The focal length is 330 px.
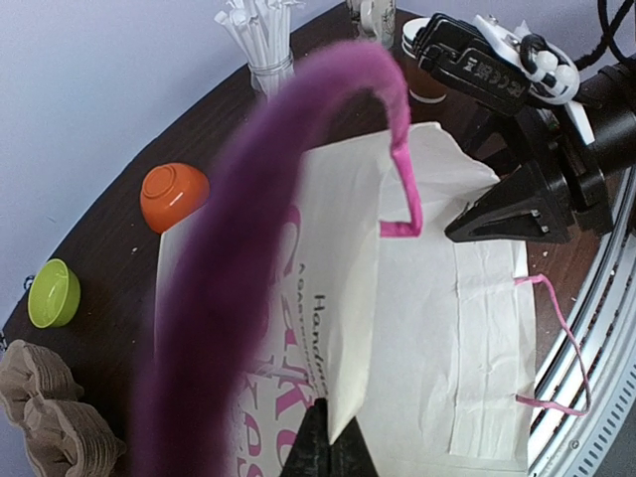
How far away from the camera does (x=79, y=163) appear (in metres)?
0.467

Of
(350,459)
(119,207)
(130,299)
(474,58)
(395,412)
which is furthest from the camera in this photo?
(119,207)

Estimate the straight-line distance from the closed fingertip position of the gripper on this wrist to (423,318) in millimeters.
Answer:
117

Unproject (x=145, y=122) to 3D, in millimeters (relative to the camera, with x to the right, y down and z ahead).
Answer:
(-337, -233, 528)

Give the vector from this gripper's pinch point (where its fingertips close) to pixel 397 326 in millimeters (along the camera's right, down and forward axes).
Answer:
(41, -5, 101)

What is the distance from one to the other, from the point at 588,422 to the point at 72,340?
0.724 metres

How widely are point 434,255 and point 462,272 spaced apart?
0.067ft

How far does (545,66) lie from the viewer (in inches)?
3.97

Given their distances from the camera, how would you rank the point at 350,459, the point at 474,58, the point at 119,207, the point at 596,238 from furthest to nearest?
1. the point at 119,207
2. the point at 596,238
3. the point at 474,58
4. the point at 350,459

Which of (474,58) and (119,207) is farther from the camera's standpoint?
(119,207)

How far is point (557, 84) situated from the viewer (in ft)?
0.348

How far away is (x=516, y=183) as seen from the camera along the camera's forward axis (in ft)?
0.492

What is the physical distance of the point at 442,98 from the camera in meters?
0.480

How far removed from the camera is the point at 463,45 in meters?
0.111

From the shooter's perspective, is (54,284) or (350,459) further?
(54,284)

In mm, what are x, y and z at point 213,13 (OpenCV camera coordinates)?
(-211, -432, 486)

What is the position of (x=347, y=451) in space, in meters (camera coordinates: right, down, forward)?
(0.004, 0.046, 0.066)

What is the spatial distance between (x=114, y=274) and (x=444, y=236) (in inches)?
18.57

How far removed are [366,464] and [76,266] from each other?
1.968 ft

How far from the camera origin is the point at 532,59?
101mm

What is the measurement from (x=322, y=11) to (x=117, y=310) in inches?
29.63

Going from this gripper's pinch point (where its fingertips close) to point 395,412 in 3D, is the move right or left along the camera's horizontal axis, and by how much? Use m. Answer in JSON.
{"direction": "right", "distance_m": 0.039}

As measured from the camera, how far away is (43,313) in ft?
1.323

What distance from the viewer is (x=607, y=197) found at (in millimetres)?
123

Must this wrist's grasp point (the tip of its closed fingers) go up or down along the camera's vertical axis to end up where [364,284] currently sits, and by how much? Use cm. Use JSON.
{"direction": "up", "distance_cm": 4.3}

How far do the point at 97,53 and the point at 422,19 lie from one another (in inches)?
20.01
